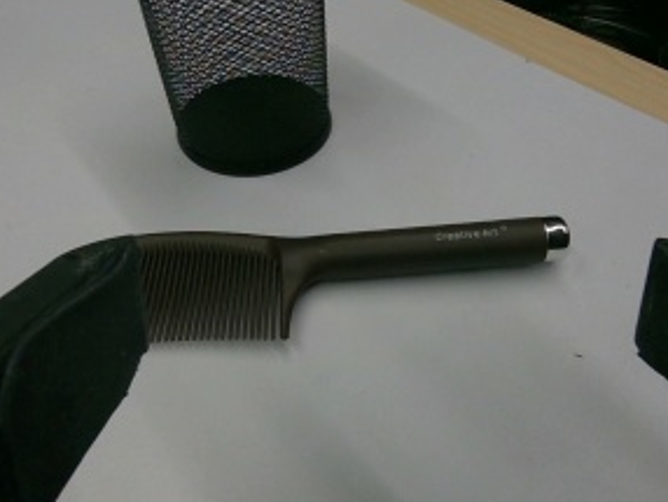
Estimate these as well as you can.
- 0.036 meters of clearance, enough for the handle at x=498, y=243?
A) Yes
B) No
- A
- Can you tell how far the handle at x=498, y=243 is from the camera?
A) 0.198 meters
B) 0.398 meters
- A
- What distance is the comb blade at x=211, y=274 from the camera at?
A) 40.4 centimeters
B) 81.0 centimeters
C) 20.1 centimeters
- C
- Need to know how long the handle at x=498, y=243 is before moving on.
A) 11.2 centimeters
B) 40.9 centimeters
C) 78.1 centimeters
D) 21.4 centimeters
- A
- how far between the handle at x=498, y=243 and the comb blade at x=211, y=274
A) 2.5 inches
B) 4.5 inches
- B
